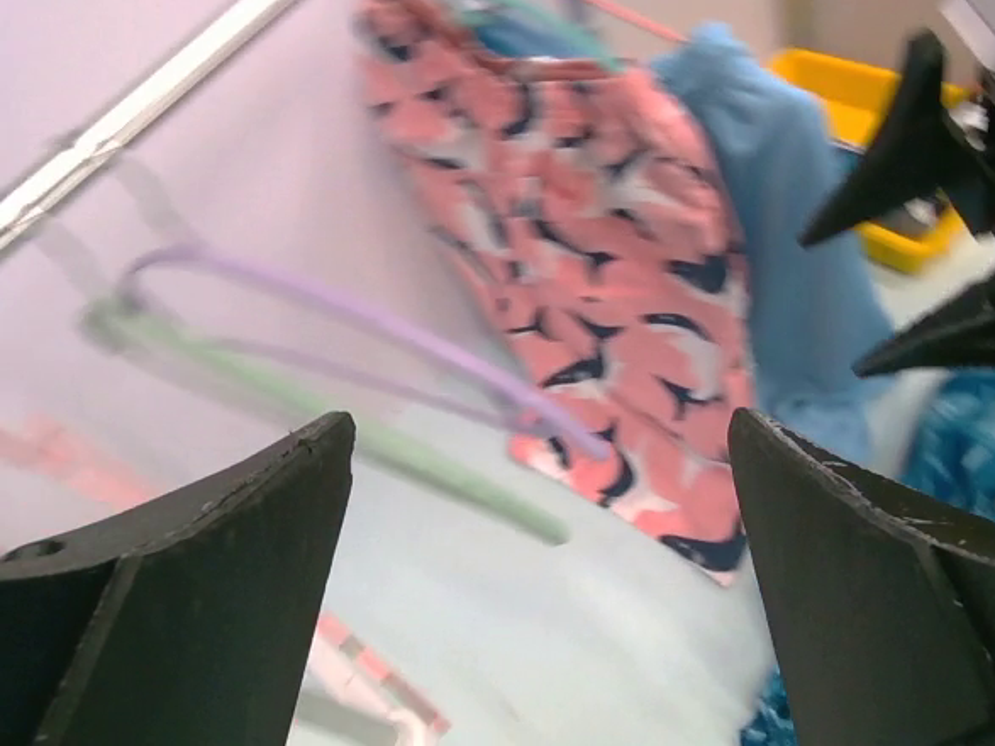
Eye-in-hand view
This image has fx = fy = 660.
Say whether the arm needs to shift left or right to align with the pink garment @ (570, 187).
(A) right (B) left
(A) right
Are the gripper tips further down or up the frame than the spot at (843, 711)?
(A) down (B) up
(B) up
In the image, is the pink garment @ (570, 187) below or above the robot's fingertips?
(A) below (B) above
(B) above
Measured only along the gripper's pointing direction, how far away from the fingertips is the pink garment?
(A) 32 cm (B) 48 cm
(A) 32 cm
